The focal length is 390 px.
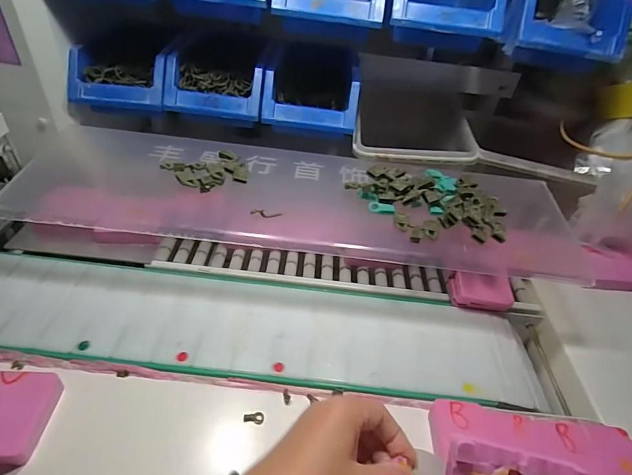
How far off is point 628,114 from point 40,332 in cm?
74.4

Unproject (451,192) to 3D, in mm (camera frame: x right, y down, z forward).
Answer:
(156, -52, 447)

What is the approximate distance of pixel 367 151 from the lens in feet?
1.659

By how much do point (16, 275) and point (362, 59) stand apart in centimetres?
55.5

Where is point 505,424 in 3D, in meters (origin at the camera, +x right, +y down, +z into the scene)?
(0.172, 0.169, 0.350)

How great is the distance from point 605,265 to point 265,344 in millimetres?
491

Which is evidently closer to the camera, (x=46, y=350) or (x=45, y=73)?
(x=46, y=350)

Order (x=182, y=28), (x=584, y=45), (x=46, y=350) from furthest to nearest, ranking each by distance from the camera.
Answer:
(x=182, y=28)
(x=584, y=45)
(x=46, y=350)

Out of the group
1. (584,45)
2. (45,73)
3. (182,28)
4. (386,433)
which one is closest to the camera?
(386,433)

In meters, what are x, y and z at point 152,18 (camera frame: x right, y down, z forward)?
(-0.236, -0.316, 0.558)

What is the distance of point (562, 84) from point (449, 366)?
46.0cm

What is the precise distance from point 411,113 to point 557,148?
0.238 metres

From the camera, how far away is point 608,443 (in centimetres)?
34.8

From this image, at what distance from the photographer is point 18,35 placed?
45.3cm

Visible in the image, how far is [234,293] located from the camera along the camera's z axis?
44.5cm

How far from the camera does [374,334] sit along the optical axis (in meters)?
0.424

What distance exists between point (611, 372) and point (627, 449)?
11.9 cm

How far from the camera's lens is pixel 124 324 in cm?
39.7

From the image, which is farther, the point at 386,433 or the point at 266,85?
the point at 266,85

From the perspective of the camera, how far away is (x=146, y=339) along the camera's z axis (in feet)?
1.273

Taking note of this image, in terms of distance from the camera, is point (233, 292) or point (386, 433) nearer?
point (386, 433)

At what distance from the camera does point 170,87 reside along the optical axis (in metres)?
0.500

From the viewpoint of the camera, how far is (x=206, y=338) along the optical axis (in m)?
0.398
